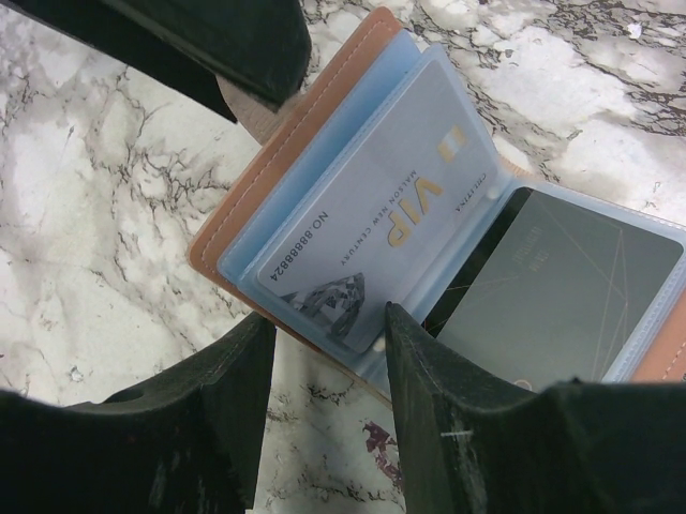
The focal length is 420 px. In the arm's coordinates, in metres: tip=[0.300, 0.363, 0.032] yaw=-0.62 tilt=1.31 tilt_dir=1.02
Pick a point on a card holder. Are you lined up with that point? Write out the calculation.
Card holder: pixel (379, 197)
Spot straight below the gripper: (329, 315)
Error right in the picture ≈ 0.025 m
Error up in the picture ≈ 0.027 m
Picture right, in the arm's axes = (cos(yaw), sin(yaw)) = (cos(-0.62), sin(-0.62)) = (0.814, -0.581)
Picture up, in the arm's axes = (-sin(yaw), cos(yaw)) = (0.581, 0.814)
Move = error right × picture right + error up × picture up = 0.025 × (0.814, -0.581) + 0.027 × (0.581, 0.814) = (0.036, 0.007) m
Goal = tip + move = (0.300, 0.363) + (0.036, 0.007) = (0.336, 0.370) m
Length of the move = √(0.036² + 0.007²) = 0.037 m
Lined up (within 0.02 m)? 0.037 ≥ 0.02, so no
